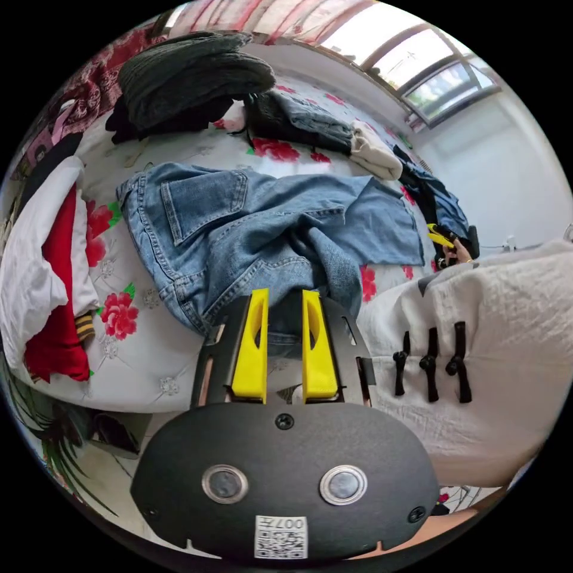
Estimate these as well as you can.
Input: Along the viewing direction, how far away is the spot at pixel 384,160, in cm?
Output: roughly 45.3 cm
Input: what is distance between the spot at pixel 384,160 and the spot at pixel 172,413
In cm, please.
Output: roughly 91.4 cm
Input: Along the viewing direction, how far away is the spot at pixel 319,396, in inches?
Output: roughly 2.4 in
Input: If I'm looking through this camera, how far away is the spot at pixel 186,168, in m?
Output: roughly 0.223 m
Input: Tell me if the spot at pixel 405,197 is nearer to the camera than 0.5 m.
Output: no
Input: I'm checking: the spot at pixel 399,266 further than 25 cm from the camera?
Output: yes
